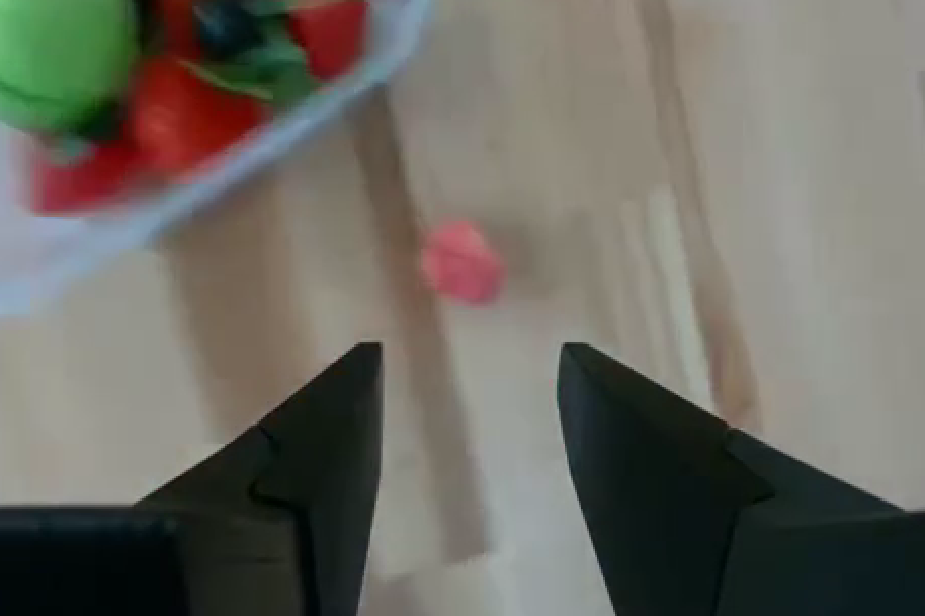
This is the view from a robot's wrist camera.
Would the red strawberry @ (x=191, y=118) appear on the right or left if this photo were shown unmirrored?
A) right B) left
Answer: B
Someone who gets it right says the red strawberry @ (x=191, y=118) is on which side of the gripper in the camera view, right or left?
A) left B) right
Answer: A
